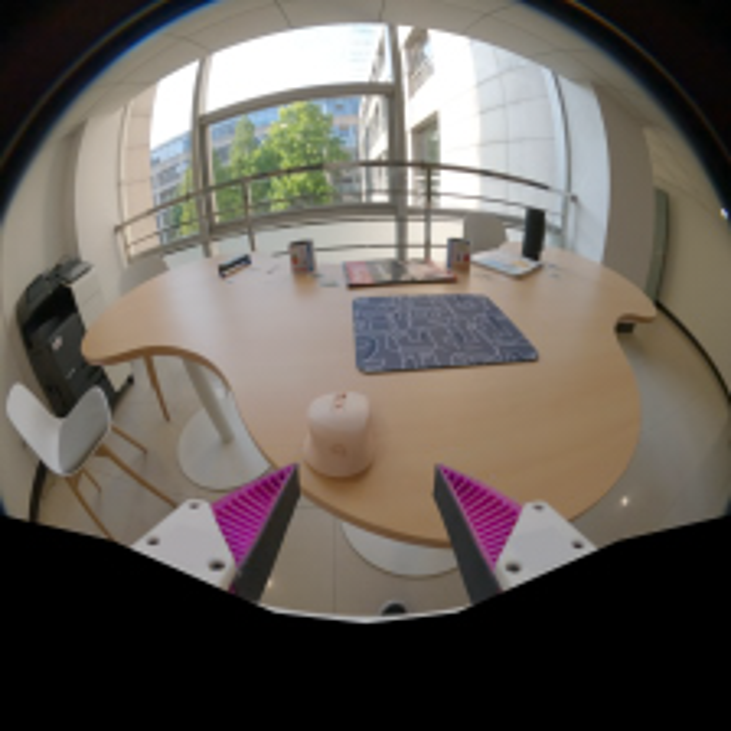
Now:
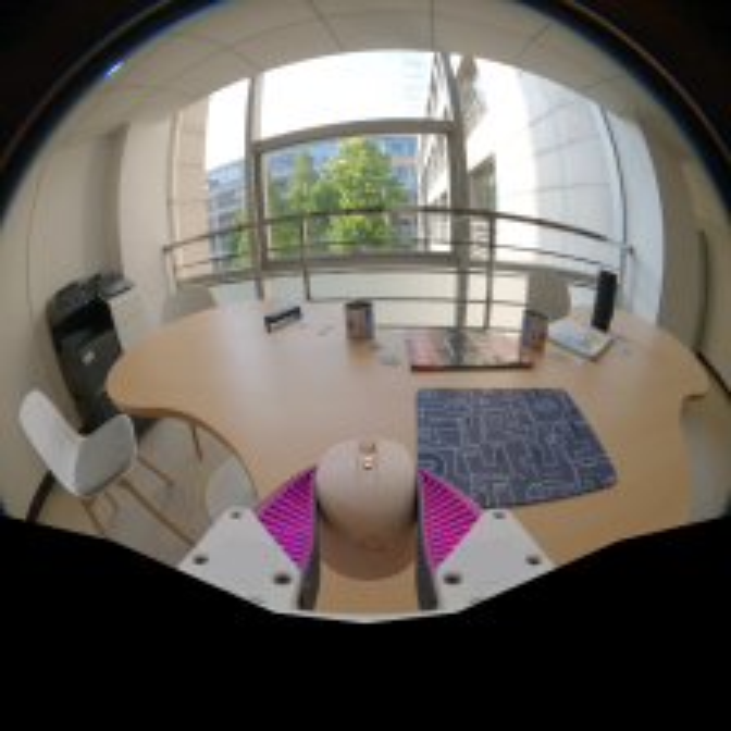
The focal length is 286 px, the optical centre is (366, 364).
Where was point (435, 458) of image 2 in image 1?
[369, 339]
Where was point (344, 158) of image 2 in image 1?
[285, 122]
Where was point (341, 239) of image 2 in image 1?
[282, 199]
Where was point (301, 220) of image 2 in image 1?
[244, 184]
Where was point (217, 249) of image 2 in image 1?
[161, 223]
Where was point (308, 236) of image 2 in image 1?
[252, 198]
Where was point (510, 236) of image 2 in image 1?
[449, 185]
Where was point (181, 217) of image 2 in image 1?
[128, 197]
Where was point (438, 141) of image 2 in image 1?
[382, 102]
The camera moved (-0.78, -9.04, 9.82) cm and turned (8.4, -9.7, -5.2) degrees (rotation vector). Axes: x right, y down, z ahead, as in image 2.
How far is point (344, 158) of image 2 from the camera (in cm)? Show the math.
In image 1: (285, 122)
Lens distortion: too large to triangulate
Depth: about 166.0 cm
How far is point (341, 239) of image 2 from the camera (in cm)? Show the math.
In image 1: (282, 199)
Lens distortion: too large to triangulate
Depth: about 190.0 cm
